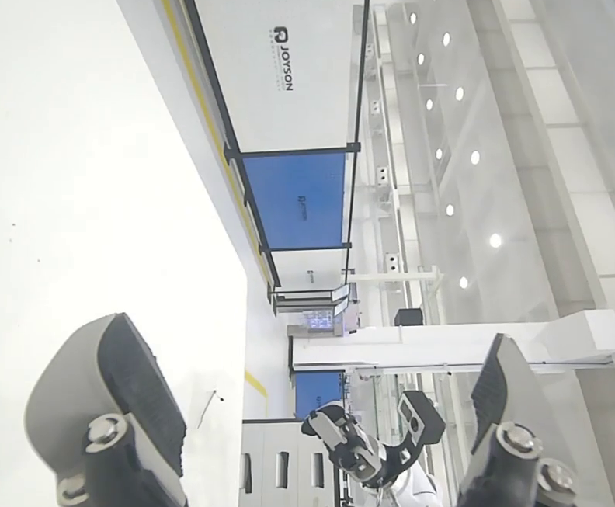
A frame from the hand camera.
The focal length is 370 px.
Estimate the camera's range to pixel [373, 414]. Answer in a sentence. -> From the lens, pixel [373, 414] is about 17.7ft away.
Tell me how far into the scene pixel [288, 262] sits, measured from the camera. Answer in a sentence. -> The z-distance from the camera to pixel [288, 262] is 13.9ft.
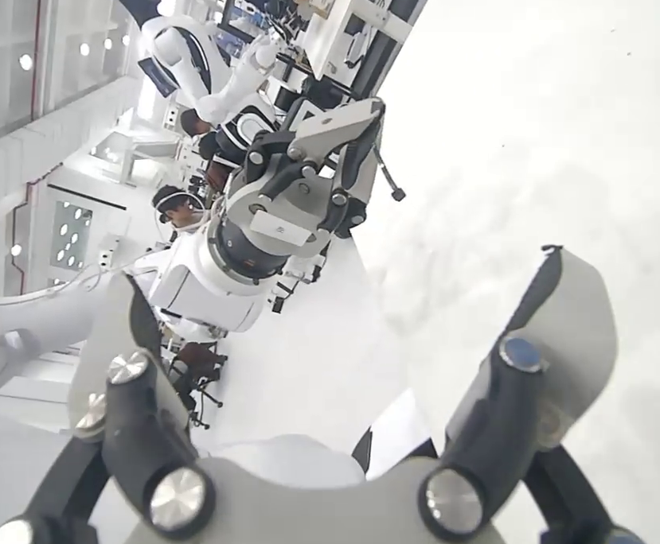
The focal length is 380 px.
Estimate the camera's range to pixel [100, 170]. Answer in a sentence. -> From the lens, pixel [100, 170] is about 17.6ft away.
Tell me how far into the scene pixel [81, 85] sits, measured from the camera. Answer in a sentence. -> The z-distance from the camera to pixel [81, 85] is 17.8ft.
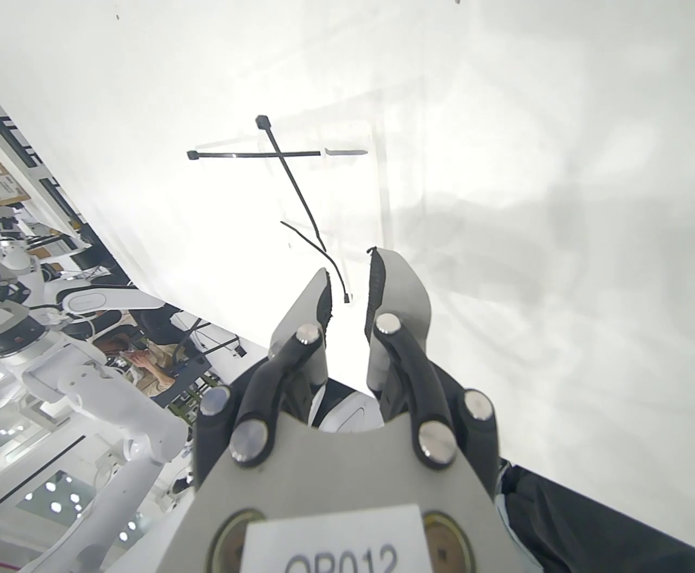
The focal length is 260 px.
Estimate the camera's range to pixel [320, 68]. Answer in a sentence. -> From the lens, pixel [320, 68] is about 0.4ft away.
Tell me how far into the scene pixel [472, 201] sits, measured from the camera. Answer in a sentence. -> The z-distance from the camera to pixel [472, 201] is 0.4ft.
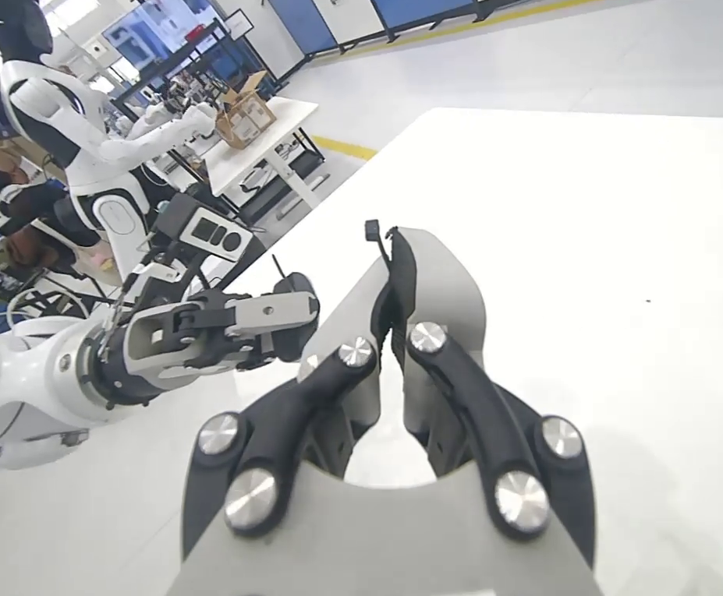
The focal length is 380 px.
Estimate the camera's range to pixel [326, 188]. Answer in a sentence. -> From the lens, pixel [326, 188] is about 7.7ft away.
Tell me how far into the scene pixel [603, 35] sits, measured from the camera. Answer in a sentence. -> The z-distance from the camera to pixel [603, 35] is 4.8ft.
